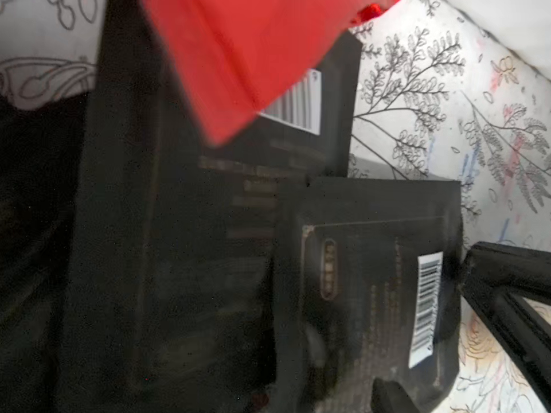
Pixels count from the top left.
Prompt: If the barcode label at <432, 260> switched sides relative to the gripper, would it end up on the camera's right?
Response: no

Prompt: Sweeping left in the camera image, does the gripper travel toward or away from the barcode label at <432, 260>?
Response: away from

